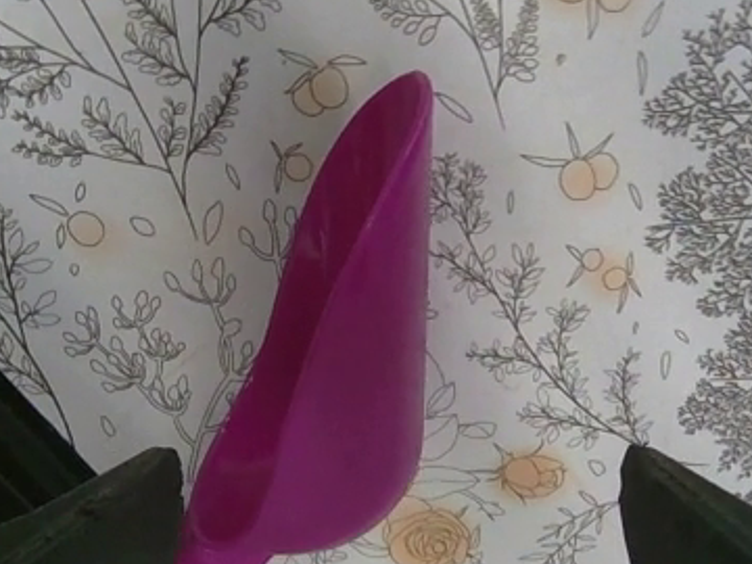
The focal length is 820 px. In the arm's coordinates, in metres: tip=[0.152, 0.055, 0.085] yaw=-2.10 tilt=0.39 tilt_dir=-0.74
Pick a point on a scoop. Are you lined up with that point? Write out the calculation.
Scoop: at (312, 458)
Spot straight below the gripper: (391, 393)
Offset right in the picture ≈ -0.017 m
Offset up in the picture ≈ -0.010 m
Picture right, in the arm's axes = (cos(yaw), sin(yaw)) = (cos(-2.10), sin(-2.10)) = (-0.505, -0.863)
Picture up, in the arm's axes = (-sin(yaw), cos(yaw)) = (0.863, -0.505)
Move = offset right * picture right + offset up * picture up = -0.017 * (-0.505, -0.863) + (-0.010) * (0.863, -0.505) = (0.000, 0.020) m
New position = tip + move = (0.152, 0.055) + (0.000, 0.020) = (0.152, 0.075) m
Distance to move = sqrt(0.000^2 + 0.020^2) = 0.02000 m
Lined up (within 0.02 m)? 0.02000 >= 0.02, so no
